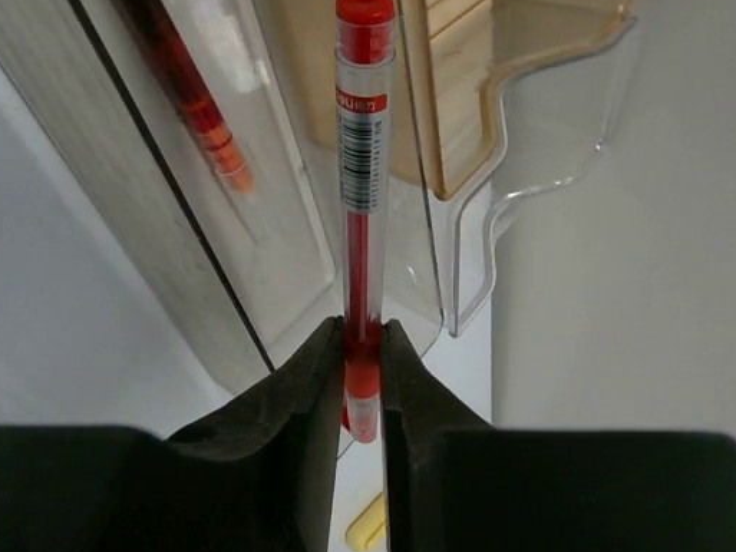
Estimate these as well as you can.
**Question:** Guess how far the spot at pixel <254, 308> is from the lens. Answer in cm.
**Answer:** around 23.5 centimeters

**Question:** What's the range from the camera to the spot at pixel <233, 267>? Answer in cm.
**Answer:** around 21.7 centimeters

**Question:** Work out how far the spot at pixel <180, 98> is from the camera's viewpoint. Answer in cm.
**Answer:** around 16.7 centimeters

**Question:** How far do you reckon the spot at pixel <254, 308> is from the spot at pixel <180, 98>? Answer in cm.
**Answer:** around 9.5 centimeters

